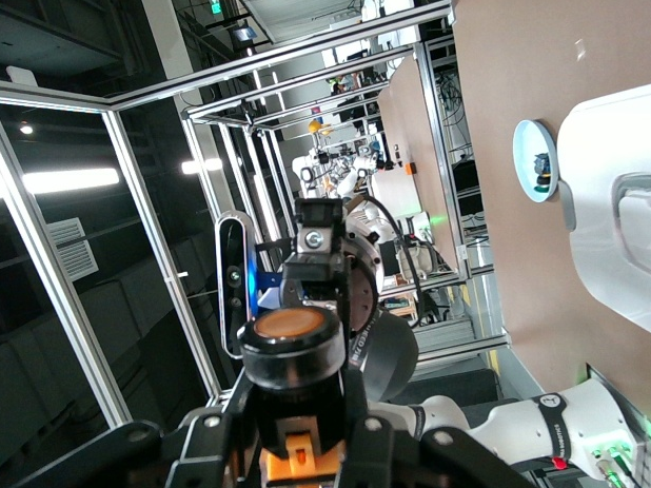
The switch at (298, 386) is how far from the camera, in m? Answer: 0.129
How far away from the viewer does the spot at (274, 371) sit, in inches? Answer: 5.1
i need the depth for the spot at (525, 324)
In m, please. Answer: 1.262
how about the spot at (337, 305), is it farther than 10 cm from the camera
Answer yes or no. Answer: yes
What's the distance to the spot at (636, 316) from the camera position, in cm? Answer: 41.2
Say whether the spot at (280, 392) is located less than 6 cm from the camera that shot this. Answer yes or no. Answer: no
